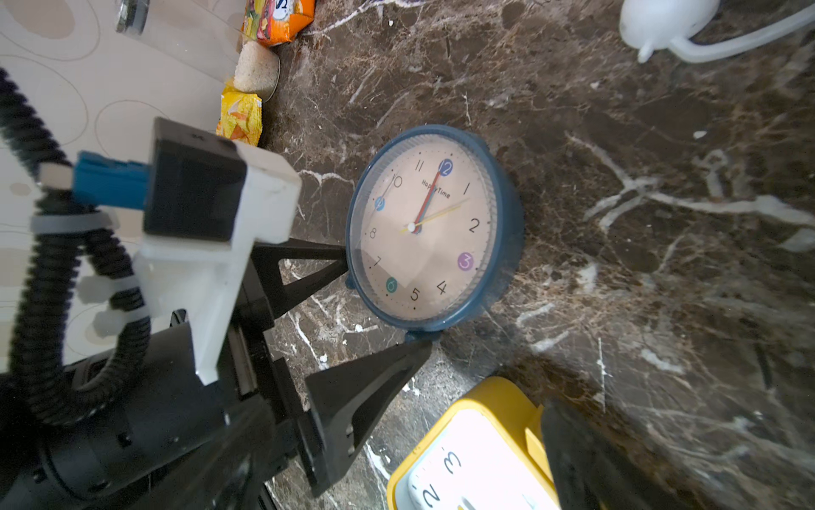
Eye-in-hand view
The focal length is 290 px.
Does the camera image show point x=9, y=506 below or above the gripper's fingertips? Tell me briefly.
Point x=9, y=506 appears below the gripper's fingertips in the camera image.

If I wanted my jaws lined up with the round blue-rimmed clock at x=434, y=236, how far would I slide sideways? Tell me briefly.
Roughly 17 mm right.

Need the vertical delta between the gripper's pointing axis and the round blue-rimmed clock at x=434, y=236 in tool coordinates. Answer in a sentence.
That's 15 mm up, gripper frame.

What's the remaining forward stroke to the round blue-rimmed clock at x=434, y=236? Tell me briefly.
106 mm from the fingertips.

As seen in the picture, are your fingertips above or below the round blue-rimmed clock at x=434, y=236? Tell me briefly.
In the picture, the fingertips are below the round blue-rimmed clock at x=434, y=236.

